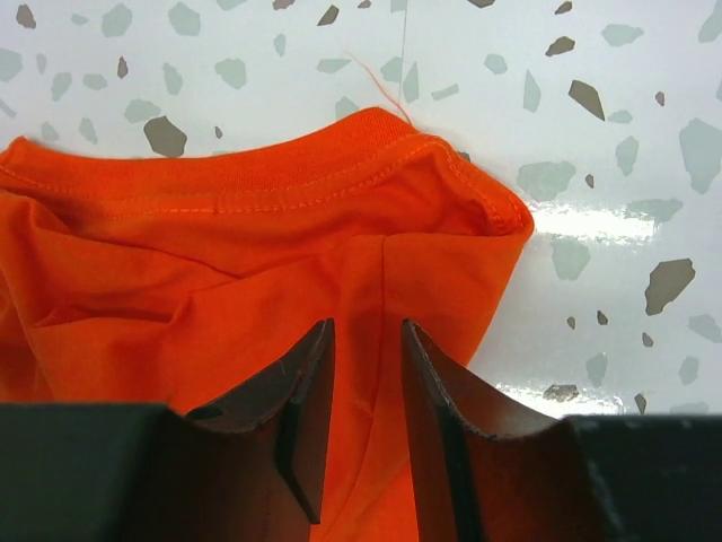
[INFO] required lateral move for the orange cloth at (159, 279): Left
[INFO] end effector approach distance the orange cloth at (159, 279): 39 millimeters
